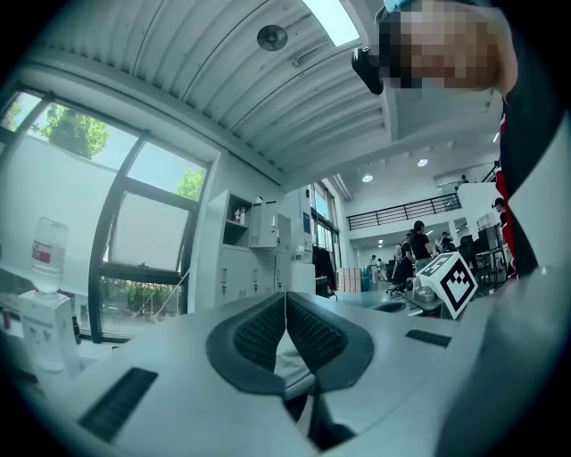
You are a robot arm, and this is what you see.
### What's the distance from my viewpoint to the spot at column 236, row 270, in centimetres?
It's about 103.9 cm away.

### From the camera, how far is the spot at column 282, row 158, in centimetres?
It's roughly 231.6 cm from the lens.

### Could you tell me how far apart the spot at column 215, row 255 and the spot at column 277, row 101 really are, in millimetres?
It comes to 1844 mm.

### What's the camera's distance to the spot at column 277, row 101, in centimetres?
Approximately 129.8 cm.

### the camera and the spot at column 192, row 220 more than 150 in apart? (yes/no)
no

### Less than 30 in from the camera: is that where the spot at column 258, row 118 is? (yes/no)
no

